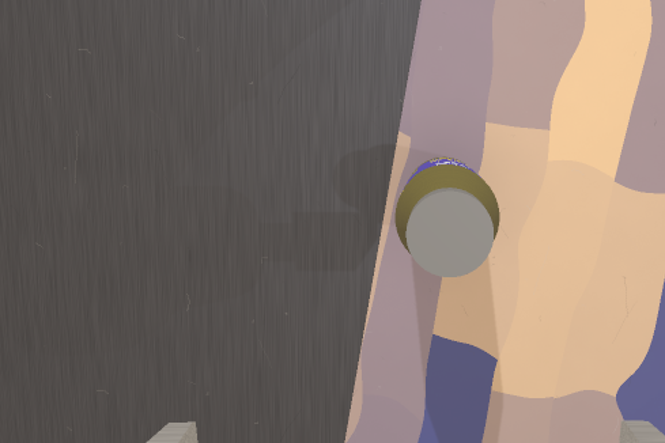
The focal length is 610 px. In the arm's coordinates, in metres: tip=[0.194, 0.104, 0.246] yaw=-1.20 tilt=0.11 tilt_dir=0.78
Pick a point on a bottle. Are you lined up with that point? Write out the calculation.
Bottle: pixel (448, 218)
Where the gripper would land: (424, 243)
Offset right in the picture ≈ 0.011 m
Offset up in the picture ≈ 0.033 m
Picture right, in the arm's axes = (cos(yaw), sin(yaw)) = (cos(-1.20), sin(-1.20)) = (0.362, -0.932)
Picture up, in the arm's axes = (-sin(yaw), cos(yaw)) = (0.932, 0.362)
Move = offset right × picture right + offset up × picture up = 0.011 × (0.362, -0.932) + 0.033 × (0.932, 0.362) = (0.035, 0.002) m
Goal = tip + move = (0.194, 0.104) + (0.035, 0.002) = (0.229, 0.106) m
Length of the move = √(0.035² + 0.002²) = 0.035 m
Lined up (within 0.02 m)? 0.035 ≥ 0.02, so no
